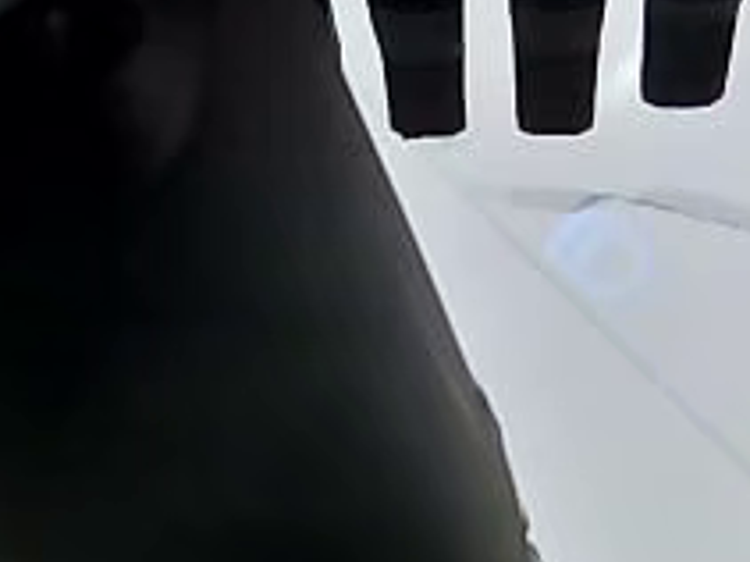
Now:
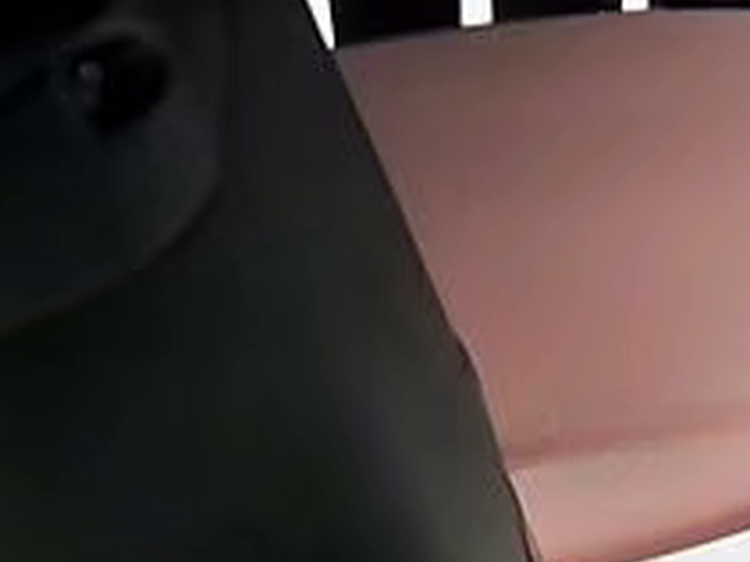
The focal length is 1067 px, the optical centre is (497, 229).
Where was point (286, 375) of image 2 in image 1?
on the gripper
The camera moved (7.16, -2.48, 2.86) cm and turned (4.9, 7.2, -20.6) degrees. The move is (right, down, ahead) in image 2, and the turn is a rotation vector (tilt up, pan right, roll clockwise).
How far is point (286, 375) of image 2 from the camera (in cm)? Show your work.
Same point in image 1: it moves with the camera, so can't triangulate
Estimated depth ≈ 5.8 cm
